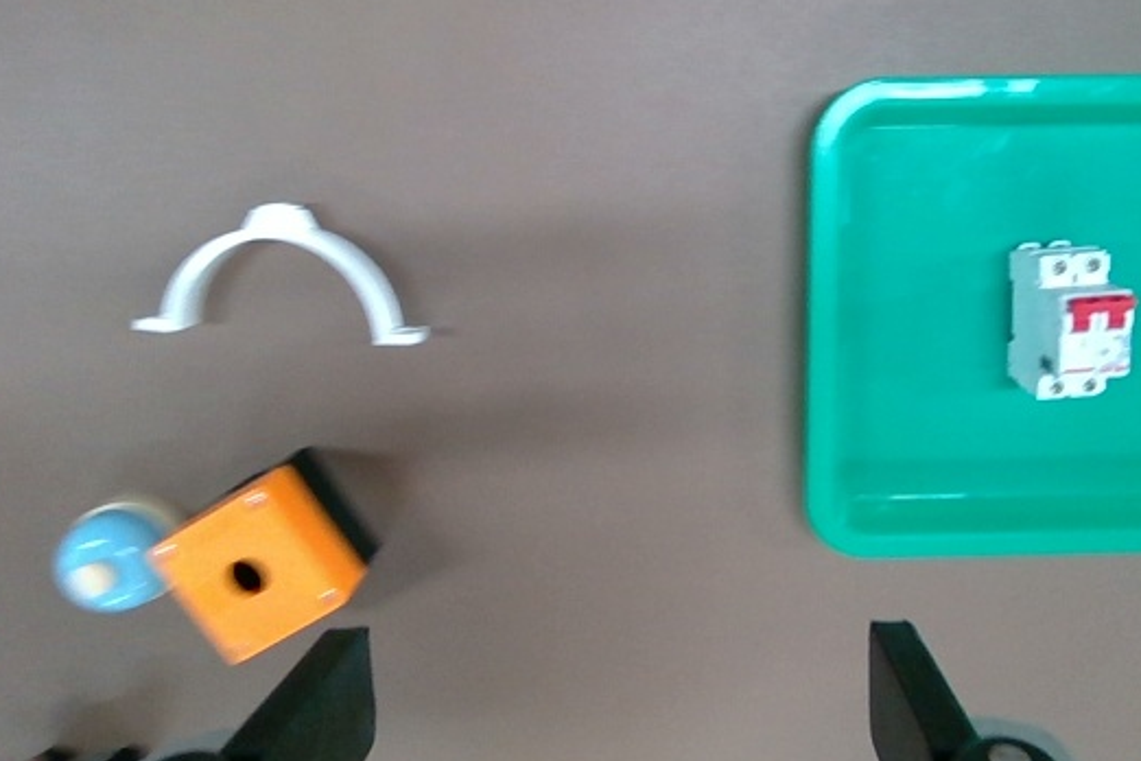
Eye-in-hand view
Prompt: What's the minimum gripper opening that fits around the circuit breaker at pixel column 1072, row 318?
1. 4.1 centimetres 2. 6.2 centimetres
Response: 2

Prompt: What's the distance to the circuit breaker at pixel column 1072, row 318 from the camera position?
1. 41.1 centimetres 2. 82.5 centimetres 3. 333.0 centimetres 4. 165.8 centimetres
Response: 1

